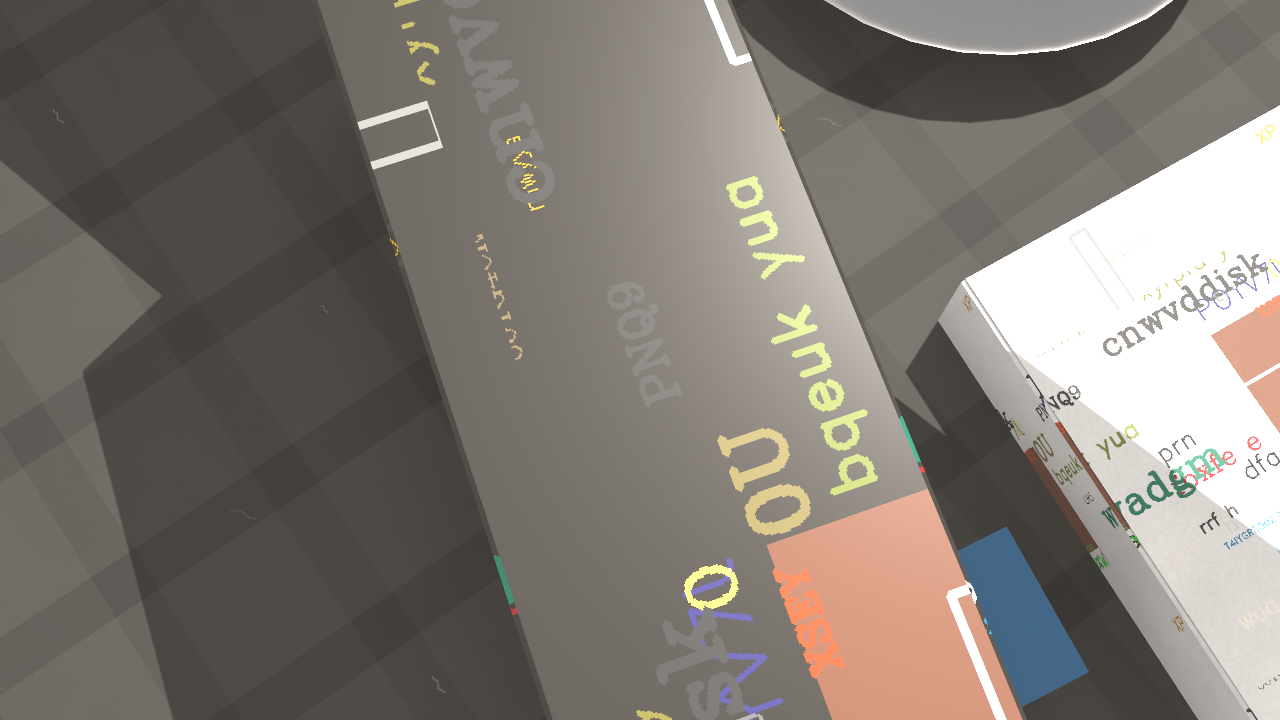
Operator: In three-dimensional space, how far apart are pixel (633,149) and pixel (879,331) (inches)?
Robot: ~6.6 in.
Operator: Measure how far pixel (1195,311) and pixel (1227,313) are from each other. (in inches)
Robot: ~0.3 in.
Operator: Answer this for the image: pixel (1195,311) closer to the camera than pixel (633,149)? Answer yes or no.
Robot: No.
